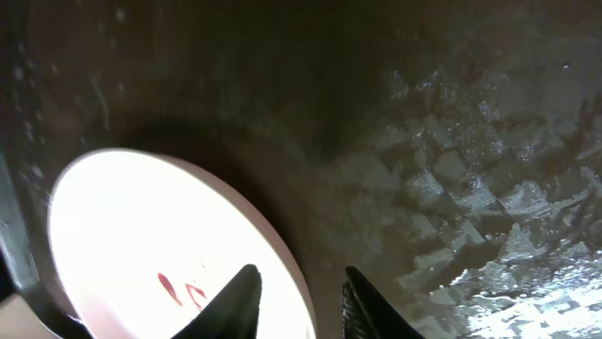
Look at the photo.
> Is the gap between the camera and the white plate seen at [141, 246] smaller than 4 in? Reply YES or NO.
NO
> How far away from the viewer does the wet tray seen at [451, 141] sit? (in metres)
Approx. 0.111 m
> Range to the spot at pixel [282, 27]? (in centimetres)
Approx. 12.2 cm
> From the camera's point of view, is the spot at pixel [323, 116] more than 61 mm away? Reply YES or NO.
YES
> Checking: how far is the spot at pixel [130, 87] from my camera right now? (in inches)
Approx. 6.4 in
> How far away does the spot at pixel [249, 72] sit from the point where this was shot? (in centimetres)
Approx. 13.3 cm
